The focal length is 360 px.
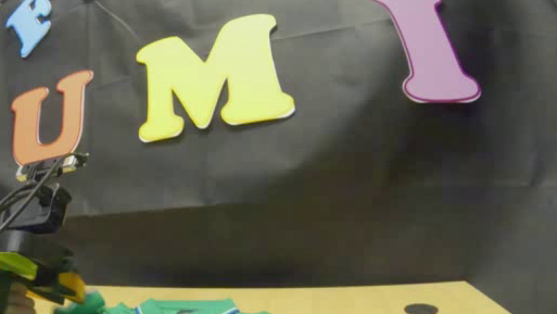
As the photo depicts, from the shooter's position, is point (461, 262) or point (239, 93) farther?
point (239, 93)

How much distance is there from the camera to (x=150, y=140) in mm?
739

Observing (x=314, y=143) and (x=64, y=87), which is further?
(x=64, y=87)

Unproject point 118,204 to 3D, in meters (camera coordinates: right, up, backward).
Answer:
(-0.358, -0.113, -0.717)

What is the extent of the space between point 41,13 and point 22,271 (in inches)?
43.31

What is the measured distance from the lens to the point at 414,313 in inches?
17.26

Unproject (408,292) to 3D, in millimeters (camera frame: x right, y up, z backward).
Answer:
(240, -240, -532)

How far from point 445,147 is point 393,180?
134 millimetres

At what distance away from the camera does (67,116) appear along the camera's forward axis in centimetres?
79.6

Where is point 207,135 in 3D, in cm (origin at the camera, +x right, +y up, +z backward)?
(-14.3, 5.3, -71.4)

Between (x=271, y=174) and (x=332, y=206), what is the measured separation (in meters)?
0.13

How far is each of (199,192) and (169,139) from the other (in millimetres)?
153

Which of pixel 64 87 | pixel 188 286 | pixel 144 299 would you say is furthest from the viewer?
pixel 64 87

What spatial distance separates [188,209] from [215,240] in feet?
0.31

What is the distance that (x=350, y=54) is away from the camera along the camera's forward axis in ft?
2.21

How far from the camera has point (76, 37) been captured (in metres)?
0.85

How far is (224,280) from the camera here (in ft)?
2.16

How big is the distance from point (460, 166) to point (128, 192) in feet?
2.29

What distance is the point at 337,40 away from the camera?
686 millimetres

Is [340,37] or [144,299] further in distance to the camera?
[340,37]

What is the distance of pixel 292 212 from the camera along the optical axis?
2.150 ft

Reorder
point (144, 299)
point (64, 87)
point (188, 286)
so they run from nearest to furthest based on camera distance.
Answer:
point (144, 299)
point (188, 286)
point (64, 87)

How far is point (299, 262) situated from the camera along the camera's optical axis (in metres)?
0.64
